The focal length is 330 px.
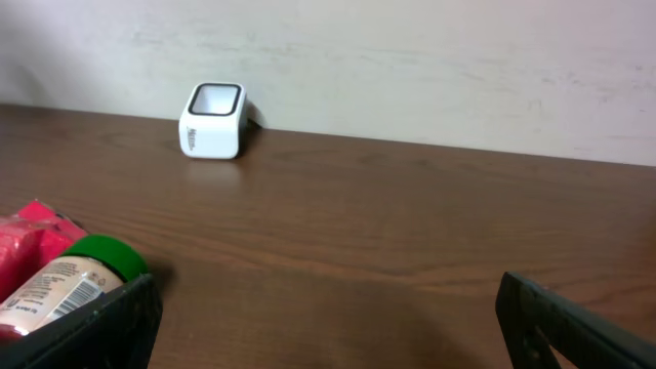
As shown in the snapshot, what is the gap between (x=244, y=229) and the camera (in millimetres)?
372

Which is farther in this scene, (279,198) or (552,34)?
(552,34)

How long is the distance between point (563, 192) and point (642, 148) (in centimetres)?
21.1

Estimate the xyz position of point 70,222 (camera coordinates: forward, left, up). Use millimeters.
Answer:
(341, 264, -41)

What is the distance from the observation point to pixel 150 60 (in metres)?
0.59

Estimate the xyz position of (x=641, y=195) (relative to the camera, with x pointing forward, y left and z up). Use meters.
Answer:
(0.469, -0.450, -0.017)

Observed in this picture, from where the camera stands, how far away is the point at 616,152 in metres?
0.55

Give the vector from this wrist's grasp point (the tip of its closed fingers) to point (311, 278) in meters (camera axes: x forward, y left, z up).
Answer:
(0.221, 0.013, -0.056)

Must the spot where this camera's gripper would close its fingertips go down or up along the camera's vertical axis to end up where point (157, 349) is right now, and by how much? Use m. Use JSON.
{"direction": "down", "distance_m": 0.090}

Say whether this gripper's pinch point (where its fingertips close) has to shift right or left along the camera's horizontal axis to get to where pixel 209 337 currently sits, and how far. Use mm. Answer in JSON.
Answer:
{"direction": "left", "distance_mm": 90}

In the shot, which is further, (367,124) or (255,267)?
(367,124)

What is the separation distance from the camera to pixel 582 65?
494 mm

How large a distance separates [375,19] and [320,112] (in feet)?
0.57

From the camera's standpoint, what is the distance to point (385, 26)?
506 millimetres

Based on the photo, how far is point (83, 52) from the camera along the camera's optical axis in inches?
23.53

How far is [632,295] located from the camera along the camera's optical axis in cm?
31.2

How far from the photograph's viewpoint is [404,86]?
0.55m

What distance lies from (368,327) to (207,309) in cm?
13.6

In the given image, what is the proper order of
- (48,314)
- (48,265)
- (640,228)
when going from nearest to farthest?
1. (48,314)
2. (48,265)
3. (640,228)

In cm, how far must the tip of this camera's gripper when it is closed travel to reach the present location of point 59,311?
19.9

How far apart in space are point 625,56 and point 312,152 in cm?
48.3

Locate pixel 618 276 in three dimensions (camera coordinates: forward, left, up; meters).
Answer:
(0.332, -0.296, -0.094)

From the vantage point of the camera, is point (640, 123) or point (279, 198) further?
point (640, 123)

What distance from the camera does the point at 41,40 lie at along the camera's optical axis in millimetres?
596

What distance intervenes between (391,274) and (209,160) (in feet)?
1.07

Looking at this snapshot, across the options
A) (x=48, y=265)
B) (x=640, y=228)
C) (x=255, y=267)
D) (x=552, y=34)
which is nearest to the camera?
(x=48, y=265)

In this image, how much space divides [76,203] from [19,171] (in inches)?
5.47
